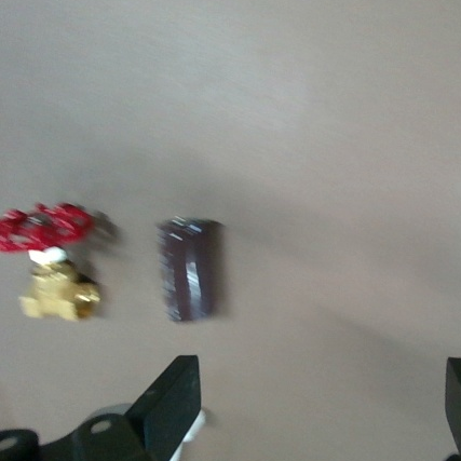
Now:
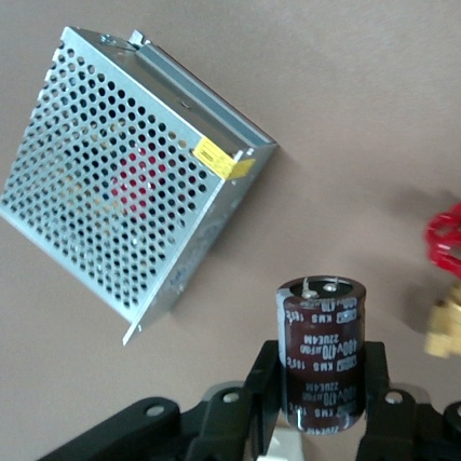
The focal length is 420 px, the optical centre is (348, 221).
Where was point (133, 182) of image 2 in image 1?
out of view
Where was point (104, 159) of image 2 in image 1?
out of view
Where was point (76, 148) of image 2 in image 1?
out of view
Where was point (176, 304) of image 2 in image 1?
out of view
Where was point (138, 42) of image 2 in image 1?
out of view
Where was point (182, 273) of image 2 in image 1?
out of view
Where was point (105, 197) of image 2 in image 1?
out of view
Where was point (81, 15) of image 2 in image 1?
out of view
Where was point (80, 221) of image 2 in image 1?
out of view
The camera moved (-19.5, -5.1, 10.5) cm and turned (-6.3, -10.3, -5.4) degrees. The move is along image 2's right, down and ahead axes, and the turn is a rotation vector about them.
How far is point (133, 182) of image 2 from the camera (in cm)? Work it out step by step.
In image 1: out of view, so can't triangulate
Depth: about 19.8 cm
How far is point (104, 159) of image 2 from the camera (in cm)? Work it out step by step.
In image 1: out of view, so can't triangulate
Depth: about 19.9 cm
